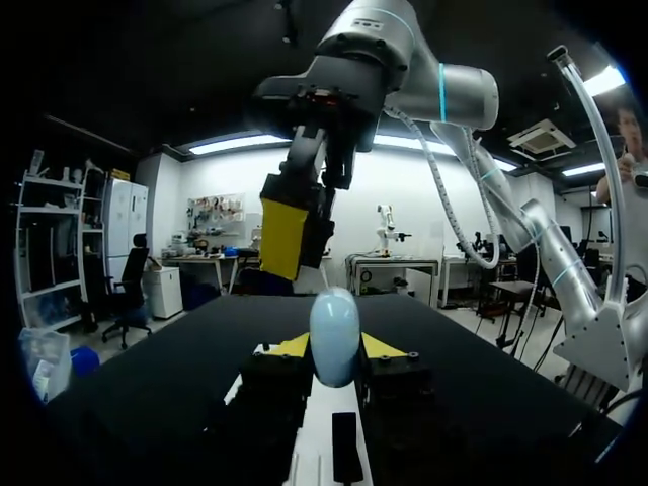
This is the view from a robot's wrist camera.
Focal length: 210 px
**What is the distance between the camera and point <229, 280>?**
2.93 m

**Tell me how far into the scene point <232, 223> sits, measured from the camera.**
3.06 m

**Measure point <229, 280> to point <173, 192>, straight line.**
2.01 m

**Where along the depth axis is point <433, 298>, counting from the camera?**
2.59 m

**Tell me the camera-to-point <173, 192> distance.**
2.89 m

